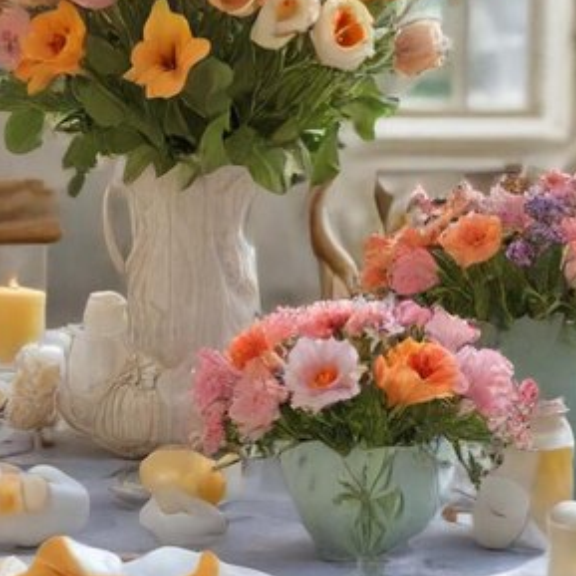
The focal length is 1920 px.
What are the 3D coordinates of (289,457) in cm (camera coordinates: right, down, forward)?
(0, 13, 143)

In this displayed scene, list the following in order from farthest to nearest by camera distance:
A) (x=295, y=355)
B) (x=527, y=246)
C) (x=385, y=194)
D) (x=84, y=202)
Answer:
(x=84, y=202) > (x=385, y=194) > (x=527, y=246) > (x=295, y=355)

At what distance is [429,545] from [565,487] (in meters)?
0.12

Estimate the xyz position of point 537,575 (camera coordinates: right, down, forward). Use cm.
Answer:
(17, 20, 133)

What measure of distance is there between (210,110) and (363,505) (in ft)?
1.34

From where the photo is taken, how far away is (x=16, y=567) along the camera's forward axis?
130 centimetres

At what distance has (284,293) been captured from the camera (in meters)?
3.62

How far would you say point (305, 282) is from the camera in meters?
3.63

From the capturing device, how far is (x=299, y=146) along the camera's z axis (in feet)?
5.63

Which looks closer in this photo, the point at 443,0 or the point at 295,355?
the point at 295,355

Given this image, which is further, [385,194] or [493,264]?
[385,194]

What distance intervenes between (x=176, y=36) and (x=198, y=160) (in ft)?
0.45

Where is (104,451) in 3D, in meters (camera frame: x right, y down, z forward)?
(-0.18, 0.16, 1.84)

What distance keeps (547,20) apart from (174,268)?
87.8 inches

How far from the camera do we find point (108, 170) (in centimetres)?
341

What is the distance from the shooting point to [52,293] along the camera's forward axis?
350 centimetres

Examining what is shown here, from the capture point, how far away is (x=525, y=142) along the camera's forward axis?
3.75 meters

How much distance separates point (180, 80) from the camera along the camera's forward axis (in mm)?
1567

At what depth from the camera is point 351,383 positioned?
1343 millimetres

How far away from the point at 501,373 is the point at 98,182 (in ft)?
7.06

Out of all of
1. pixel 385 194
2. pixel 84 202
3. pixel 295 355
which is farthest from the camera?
pixel 84 202

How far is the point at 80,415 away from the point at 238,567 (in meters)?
0.46

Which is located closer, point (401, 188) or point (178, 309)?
point (178, 309)
